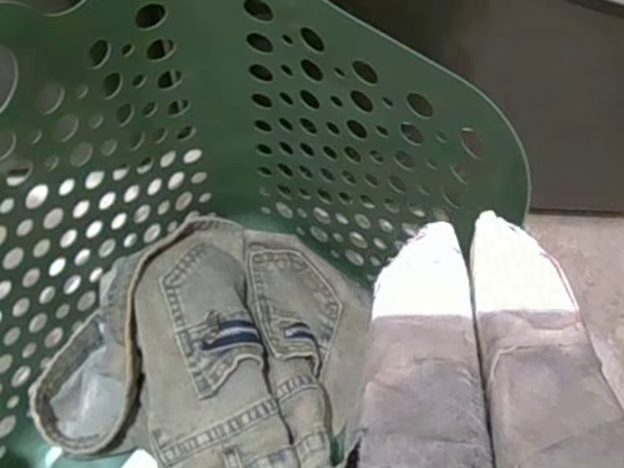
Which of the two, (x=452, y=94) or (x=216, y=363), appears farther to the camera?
(x=216, y=363)

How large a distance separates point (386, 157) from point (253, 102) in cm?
11.6

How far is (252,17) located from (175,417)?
281mm

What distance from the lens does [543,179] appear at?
0.699 metres

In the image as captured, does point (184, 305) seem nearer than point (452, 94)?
No

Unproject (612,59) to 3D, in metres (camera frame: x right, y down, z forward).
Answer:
(0.201, -0.114, 0.544)

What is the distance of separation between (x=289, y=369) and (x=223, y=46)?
23.3cm

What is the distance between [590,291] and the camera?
72.9cm

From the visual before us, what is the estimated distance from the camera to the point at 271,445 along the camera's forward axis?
59.3 centimetres

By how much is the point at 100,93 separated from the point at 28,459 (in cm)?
31.0

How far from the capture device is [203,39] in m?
0.552

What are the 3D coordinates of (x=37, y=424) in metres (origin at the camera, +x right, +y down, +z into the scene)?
(-0.205, 0.146, 0.658)

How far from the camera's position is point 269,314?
651 millimetres

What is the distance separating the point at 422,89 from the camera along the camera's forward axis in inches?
18.29

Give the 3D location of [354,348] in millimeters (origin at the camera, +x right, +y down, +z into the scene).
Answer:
(37, 91, 650)

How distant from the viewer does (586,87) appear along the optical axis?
0.575 metres

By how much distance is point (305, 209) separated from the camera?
0.680m

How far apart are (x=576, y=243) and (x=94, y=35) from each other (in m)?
0.455

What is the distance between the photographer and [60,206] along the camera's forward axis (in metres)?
0.563

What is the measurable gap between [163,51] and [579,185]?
1.188 ft
